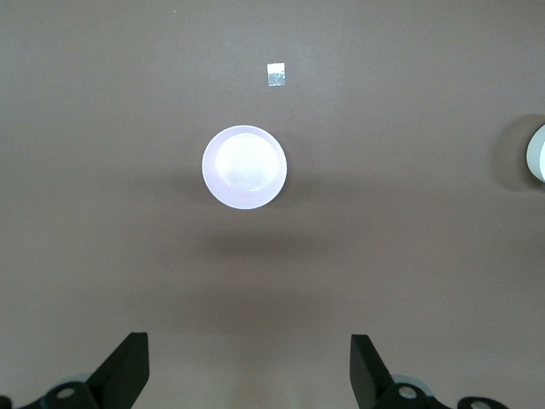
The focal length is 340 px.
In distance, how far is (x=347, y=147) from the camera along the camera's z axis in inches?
20.55

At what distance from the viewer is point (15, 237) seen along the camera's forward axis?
0.560 metres

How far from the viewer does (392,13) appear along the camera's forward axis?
1.544 feet

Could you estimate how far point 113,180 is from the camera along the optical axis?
1.752 ft

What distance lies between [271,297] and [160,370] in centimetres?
25.9

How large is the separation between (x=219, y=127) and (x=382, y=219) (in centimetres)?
29.4

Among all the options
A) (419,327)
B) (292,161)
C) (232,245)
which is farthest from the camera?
(419,327)

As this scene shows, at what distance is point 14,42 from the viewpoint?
0.480m

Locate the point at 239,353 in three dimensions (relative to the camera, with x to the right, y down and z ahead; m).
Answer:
(-0.061, 0.272, 0.619)

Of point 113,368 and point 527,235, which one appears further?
point 527,235

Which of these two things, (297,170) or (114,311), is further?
(114,311)

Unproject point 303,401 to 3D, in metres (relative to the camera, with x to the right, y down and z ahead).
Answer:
(0.061, 0.380, 0.650)

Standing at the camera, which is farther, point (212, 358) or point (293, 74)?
point (212, 358)

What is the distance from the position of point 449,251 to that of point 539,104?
25.5 cm

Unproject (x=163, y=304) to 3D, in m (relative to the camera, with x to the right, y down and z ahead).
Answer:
(-0.191, 0.174, 0.593)

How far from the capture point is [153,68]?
0.490m

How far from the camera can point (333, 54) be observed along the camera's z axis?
0.485 m

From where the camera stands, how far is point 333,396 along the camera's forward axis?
0.646 m

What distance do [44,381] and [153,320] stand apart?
0.258m

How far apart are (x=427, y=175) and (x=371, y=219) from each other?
0.110 meters

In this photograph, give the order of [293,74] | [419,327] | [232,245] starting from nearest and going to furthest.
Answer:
[293,74], [232,245], [419,327]

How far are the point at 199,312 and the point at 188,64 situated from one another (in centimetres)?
40.5

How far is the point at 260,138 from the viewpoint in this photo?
1.688 ft
